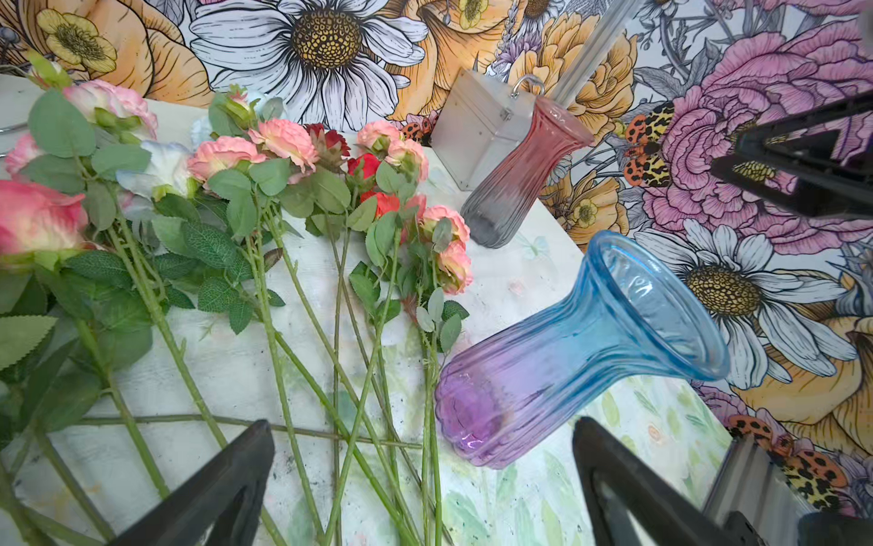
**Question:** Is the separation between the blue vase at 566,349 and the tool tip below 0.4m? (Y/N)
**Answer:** Y

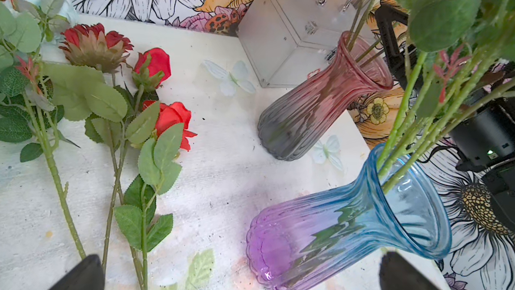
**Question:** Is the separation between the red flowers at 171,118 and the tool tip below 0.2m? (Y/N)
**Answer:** N

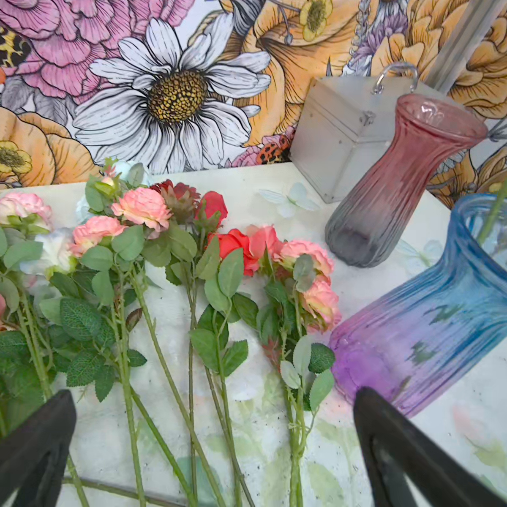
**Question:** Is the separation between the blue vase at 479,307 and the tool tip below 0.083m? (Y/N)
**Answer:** N

